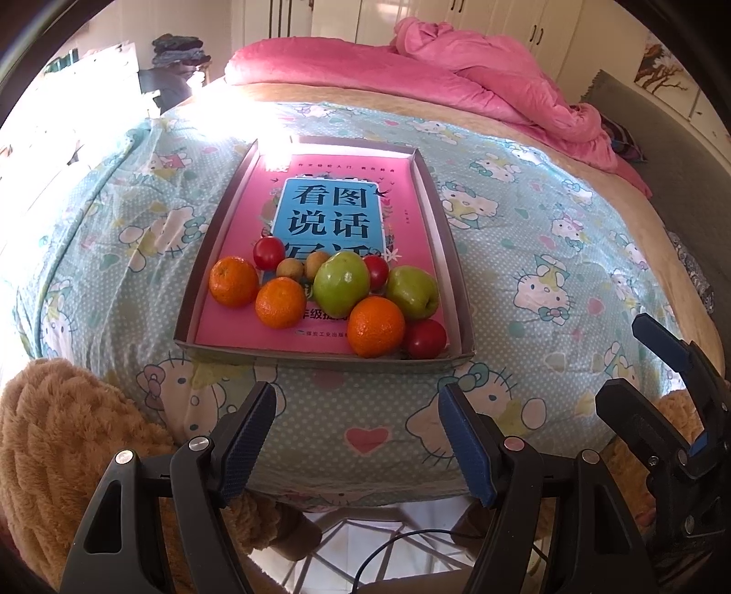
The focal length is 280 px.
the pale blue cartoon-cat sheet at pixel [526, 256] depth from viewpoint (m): 0.313
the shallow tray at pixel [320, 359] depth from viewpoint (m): 0.188
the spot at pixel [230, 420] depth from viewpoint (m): 0.084
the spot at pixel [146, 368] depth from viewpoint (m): 0.180
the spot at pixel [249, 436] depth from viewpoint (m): 0.083
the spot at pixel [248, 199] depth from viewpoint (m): 0.285
